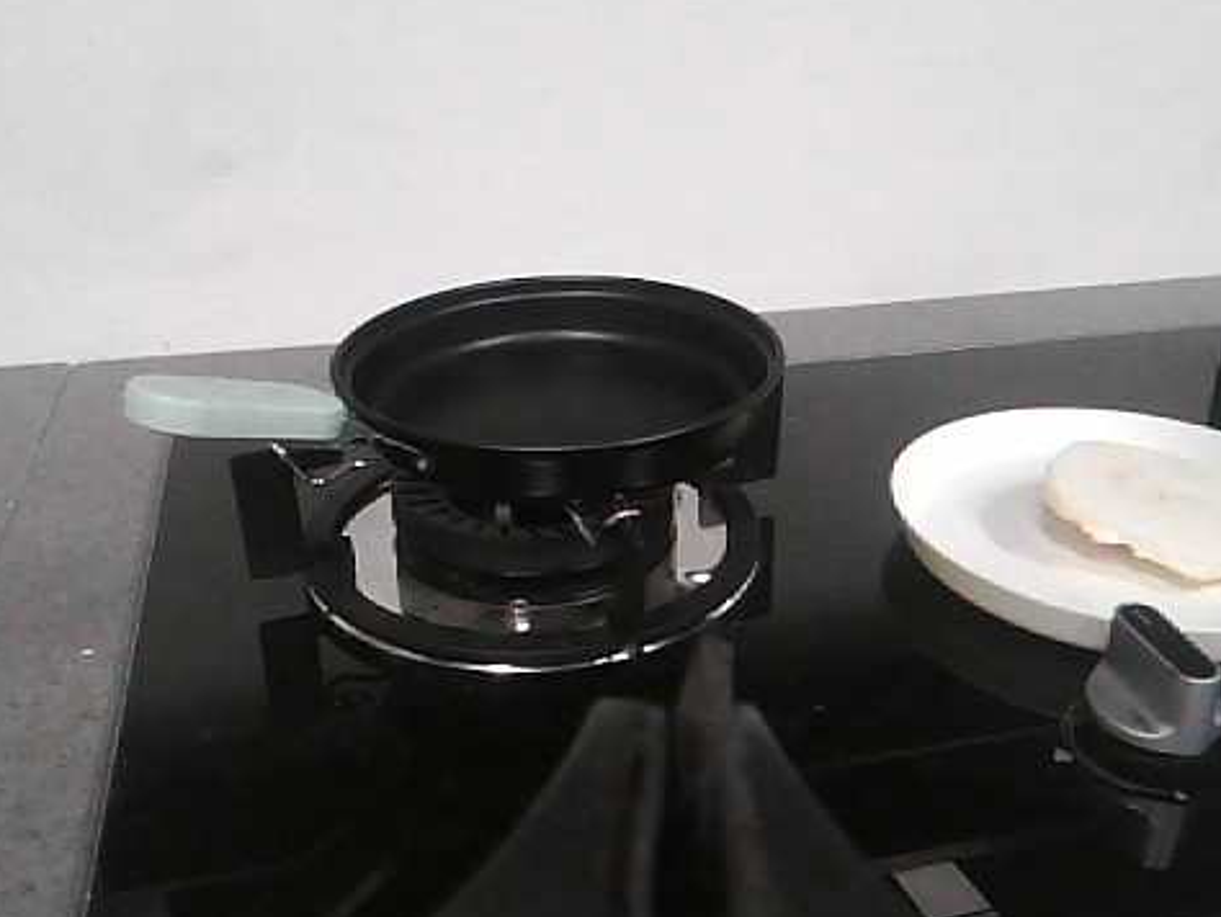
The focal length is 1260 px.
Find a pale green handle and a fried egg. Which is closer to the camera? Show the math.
Pale green handle: pixel (222, 405), depth ≈ 37.8 cm
Fried egg: pixel (1163, 513), depth ≈ 50.2 cm
Comparison: 37.8 < 50.2
Closer to the camera: pale green handle
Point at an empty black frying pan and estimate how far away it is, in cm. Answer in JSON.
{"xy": [560, 385], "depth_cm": 50.7}
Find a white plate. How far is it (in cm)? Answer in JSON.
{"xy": [972, 498], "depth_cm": 54.3}
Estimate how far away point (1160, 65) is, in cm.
79.0
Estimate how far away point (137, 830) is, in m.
0.363
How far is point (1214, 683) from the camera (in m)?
0.379
